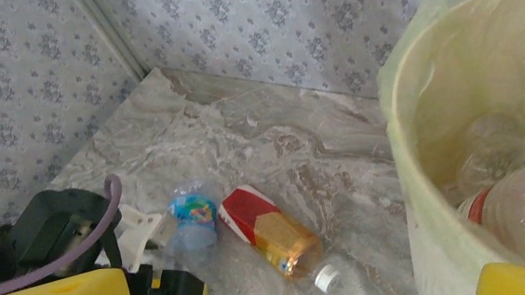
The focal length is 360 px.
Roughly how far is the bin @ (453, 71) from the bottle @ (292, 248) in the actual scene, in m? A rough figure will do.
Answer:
approx 0.27 m
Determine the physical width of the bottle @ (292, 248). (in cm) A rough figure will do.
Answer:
About 6 cm, judging by the image.
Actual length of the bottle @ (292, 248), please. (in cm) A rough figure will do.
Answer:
Roughly 18 cm at its longest.
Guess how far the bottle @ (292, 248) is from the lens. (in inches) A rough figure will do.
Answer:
17 in.
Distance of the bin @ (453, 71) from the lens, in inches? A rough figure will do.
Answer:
Estimated at 11 in.
